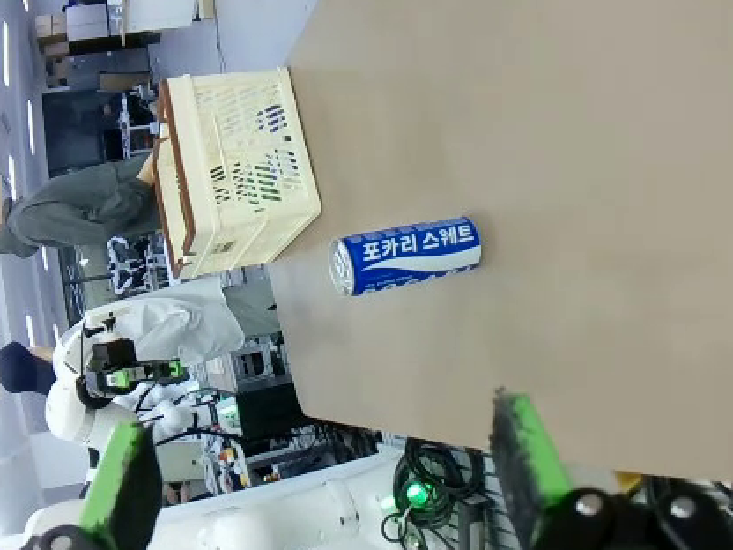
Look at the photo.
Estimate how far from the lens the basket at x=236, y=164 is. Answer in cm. It's 91.0 cm away.
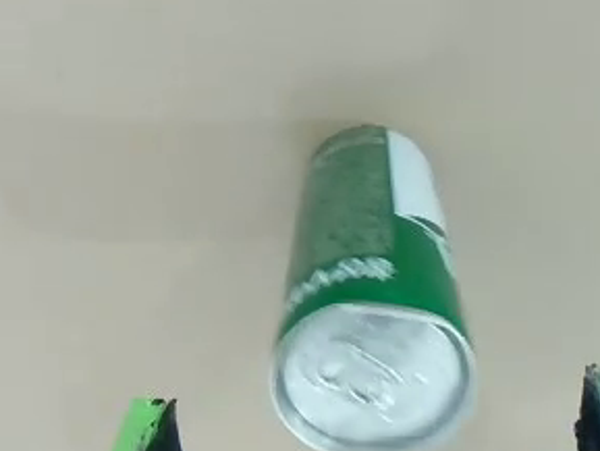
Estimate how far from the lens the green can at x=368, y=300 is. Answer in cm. It's 17.3 cm away.
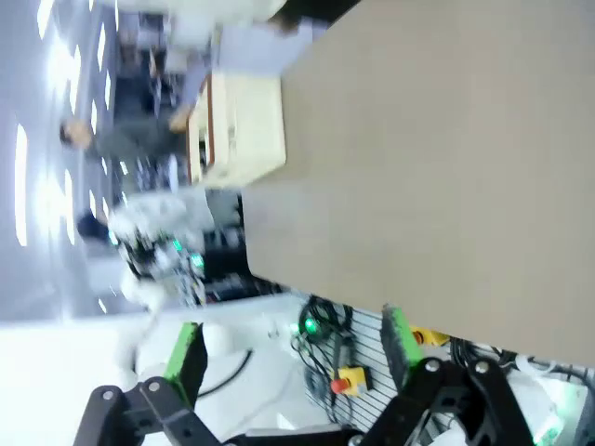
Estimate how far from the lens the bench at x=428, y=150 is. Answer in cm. It's 45.5 cm away.
